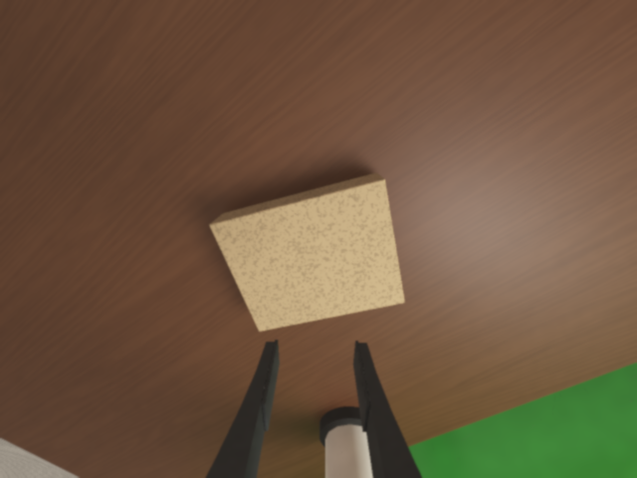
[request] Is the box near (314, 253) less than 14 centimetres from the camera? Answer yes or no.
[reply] no
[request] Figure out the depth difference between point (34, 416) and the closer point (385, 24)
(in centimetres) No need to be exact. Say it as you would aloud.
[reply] twenty centimetres
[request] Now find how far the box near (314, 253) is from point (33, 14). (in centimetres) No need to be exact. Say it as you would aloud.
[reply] twenty-nine centimetres
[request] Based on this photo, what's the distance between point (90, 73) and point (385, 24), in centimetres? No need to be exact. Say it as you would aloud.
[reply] twenty-four centimetres
